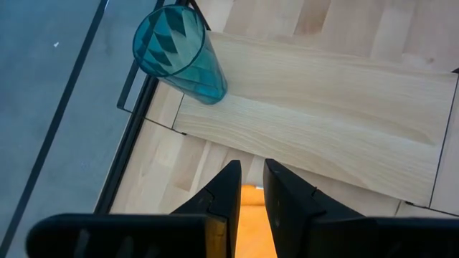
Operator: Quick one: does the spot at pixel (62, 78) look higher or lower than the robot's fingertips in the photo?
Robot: higher
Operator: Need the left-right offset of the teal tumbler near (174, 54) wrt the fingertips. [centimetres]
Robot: left: 9.0 centimetres
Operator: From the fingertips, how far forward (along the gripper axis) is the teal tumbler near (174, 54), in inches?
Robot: ~9.5 inches
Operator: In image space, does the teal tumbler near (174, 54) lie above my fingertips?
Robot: yes
